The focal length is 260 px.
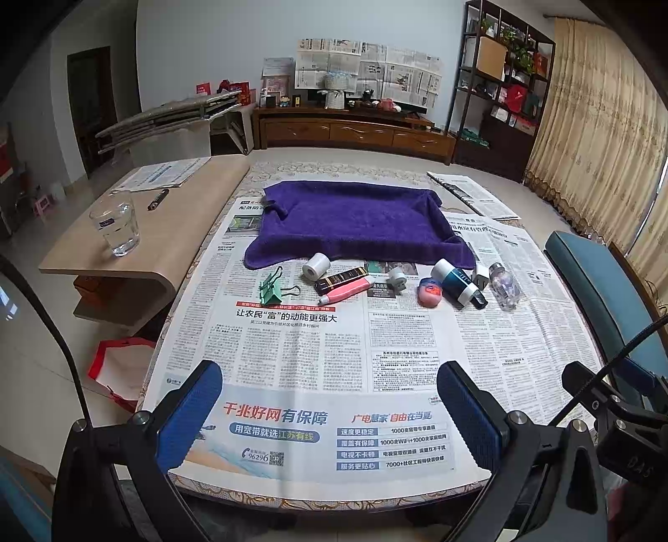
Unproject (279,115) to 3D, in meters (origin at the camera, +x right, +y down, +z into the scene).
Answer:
(-0.444, -1.528, 1.836)

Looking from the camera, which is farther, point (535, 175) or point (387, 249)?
point (535, 175)

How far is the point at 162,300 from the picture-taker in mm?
361

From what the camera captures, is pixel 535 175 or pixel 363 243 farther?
pixel 535 175

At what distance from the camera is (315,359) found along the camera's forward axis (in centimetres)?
29.2

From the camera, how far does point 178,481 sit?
0.17 m

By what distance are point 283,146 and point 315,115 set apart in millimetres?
403

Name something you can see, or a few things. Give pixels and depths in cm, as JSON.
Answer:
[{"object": "white charger", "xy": [481, 276], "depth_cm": 37.5}, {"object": "small white cap", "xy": [395, 277], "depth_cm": 36.3}, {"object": "low wooden side table", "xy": [166, 217], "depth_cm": 40.2}, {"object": "white tape roll", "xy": [316, 264], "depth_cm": 36.0}, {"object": "black-and-gold tube", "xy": [340, 279], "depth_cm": 36.7}, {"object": "purple towel", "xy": [358, 221], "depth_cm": 48.2}]

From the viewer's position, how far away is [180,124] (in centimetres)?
102.2

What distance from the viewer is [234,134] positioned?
1.80 meters

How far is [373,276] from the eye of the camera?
389mm

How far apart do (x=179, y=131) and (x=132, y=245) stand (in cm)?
122.6

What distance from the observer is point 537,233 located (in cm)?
145.6

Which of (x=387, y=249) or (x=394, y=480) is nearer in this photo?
(x=394, y=480)

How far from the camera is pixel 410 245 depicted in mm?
396

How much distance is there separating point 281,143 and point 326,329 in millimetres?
2216

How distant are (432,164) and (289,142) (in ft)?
4.31

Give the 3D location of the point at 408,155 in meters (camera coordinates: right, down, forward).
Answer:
(0.739, -1.260, 2.086)
